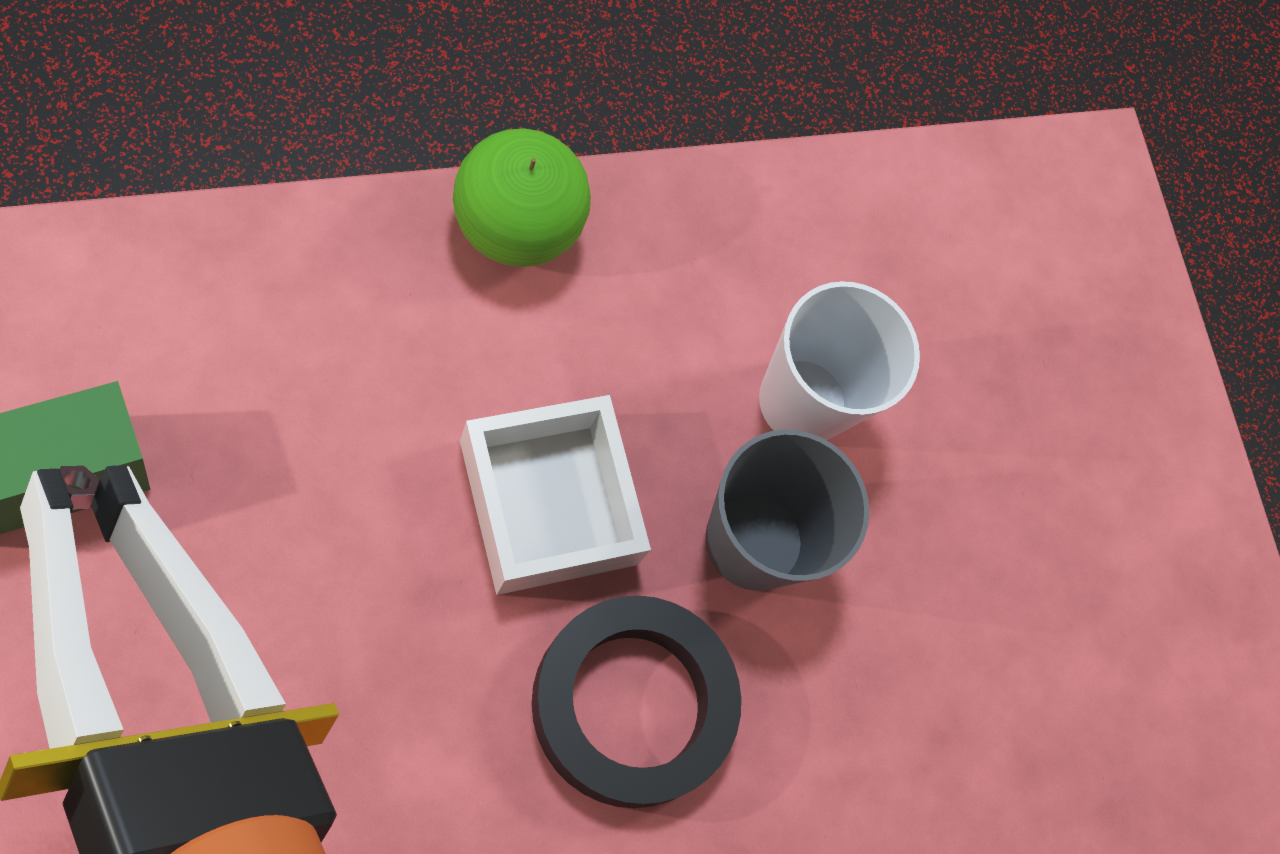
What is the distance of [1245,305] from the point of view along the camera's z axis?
1946 mm

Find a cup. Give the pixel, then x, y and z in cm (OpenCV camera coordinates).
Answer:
[839,361], at (12.2, -4.0, 98.7)

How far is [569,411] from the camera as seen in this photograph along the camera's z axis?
0.922 meters

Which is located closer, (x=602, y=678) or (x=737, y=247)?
(x=602, y=678)

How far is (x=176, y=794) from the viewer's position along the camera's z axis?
54.9 cm

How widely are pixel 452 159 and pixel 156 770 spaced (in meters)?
1.302

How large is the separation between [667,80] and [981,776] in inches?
44.36

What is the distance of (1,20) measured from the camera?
1727mm

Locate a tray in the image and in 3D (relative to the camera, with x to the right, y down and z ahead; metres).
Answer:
(553,494), at (-0.050, 0.039, 0.939)

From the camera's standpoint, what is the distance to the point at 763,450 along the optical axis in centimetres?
90.9

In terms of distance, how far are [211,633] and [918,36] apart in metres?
1.552

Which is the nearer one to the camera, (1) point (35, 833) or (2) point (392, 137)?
(1) point (35, 833)

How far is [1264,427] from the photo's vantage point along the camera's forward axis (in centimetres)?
189.7

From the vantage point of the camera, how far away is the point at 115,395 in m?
0.848

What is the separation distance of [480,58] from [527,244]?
964 millimetres

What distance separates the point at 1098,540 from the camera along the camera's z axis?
1007 millimetres

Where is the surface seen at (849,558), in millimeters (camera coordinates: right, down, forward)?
(114, 72, 881)

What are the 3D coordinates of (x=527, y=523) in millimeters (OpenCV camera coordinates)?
(-65, 55, 930)
